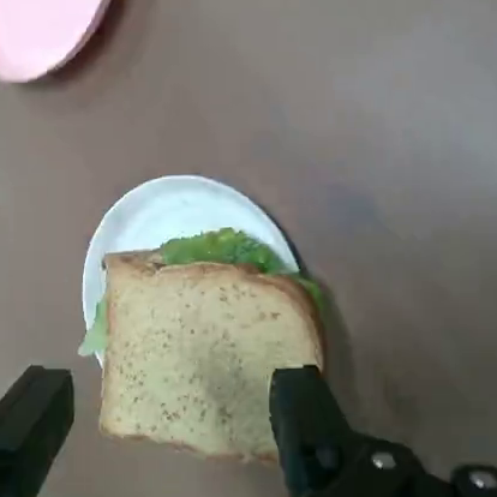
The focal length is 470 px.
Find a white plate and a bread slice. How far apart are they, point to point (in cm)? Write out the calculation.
White plate: at (180, 205), depth ≈ 34.2 cm
Bread slice: at (202, 331), depth ≈ 27.2 cm
Offset across the image ≈ 7.9 cm
Depth offset = 34.2 − 27.2 = 7.0 cm
Distance = √(offset across the image² + depth offset²) = √(7.9² + 7.0²) = 10.6 cm
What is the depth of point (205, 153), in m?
0.34
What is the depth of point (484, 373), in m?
0.25
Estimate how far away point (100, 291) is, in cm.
37.6
